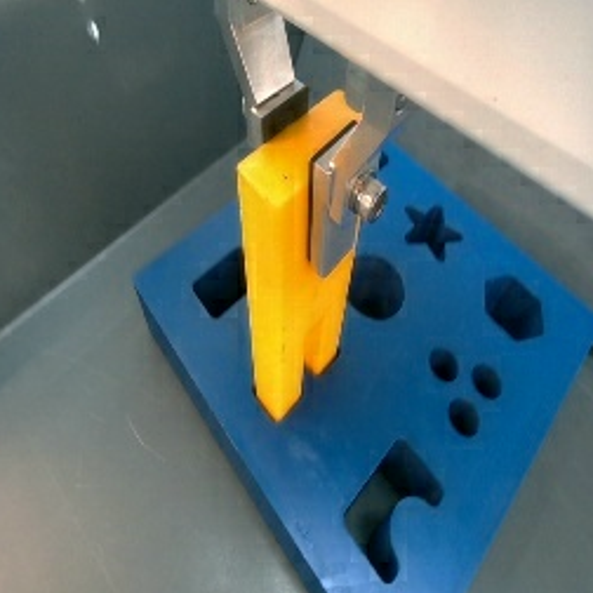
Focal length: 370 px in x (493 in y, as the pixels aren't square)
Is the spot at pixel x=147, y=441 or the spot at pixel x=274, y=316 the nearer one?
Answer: the spot at pixel x=274, y=316
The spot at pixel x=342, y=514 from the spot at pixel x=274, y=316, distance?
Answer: 0.087 meters
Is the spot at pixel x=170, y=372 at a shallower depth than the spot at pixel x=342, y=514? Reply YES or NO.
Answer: NO
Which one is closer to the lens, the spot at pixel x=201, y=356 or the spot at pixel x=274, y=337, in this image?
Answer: the spot at pixel x=274, y=337
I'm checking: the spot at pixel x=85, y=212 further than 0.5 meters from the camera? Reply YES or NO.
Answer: NO
